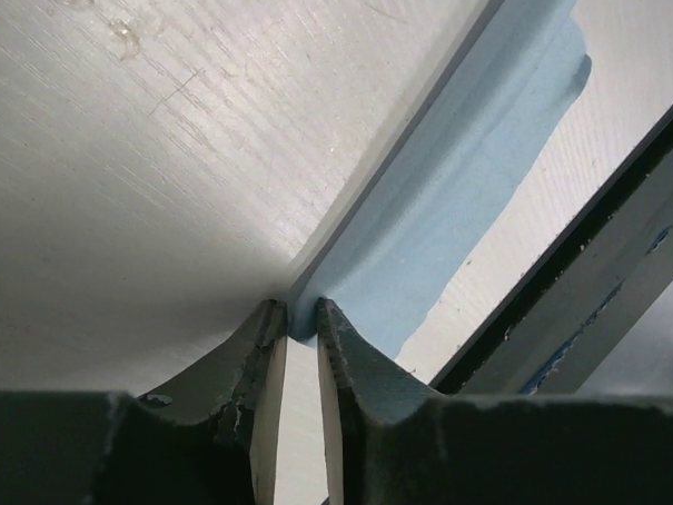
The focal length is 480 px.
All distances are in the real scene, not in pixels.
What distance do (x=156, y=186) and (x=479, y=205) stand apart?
122mm

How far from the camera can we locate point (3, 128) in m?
0.09

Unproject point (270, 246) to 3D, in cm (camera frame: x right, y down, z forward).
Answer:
(-1.9, -0.2, 14.1)

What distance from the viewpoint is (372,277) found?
0.544ft

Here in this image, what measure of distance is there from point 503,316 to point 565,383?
4.26 inches

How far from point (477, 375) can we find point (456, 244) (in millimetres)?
104

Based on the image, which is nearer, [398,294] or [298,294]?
[298,294]

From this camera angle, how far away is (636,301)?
1.104 ft

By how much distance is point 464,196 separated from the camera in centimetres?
17.7

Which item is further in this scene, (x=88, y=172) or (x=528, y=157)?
(x=528, y=157)

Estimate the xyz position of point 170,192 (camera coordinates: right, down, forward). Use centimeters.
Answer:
(-4.1, -1.5, 11.6)

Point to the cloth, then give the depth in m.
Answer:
(459, 203), 0.177 m

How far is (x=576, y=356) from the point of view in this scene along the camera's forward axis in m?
0.32

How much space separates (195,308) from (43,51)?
7.3cm

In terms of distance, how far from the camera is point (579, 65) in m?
0.18

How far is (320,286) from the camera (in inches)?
6.11

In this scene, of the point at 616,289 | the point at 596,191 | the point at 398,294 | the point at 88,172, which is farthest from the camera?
the point at 616,289

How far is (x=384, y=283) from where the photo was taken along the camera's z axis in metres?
0.17
